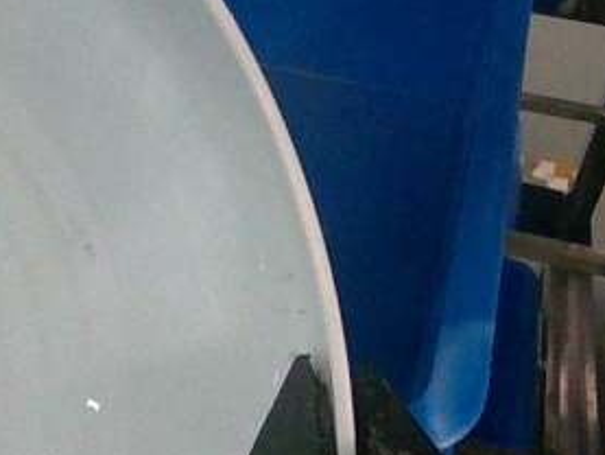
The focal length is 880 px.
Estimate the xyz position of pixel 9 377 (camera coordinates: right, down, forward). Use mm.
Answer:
(-40, 21, 119)

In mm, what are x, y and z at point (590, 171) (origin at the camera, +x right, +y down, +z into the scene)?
(379, -74, 1177)

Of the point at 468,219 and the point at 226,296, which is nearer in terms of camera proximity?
the point at 226,296

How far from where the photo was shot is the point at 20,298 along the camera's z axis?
11.9 cm

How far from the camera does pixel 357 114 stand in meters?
0.625

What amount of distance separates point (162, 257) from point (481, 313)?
0.565 ft

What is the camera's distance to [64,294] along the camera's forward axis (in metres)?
0.117

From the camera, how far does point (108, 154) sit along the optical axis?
11.2 centimetres

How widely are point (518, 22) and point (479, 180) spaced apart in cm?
13.9

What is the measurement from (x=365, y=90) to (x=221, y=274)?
0.555m

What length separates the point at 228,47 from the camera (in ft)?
0.292

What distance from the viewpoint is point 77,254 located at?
0.116 m

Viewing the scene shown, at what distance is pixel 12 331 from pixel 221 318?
0.033 m

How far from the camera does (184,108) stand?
4.11 inches

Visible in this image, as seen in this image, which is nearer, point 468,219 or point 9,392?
point 9,392

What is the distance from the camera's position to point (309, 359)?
0.092m
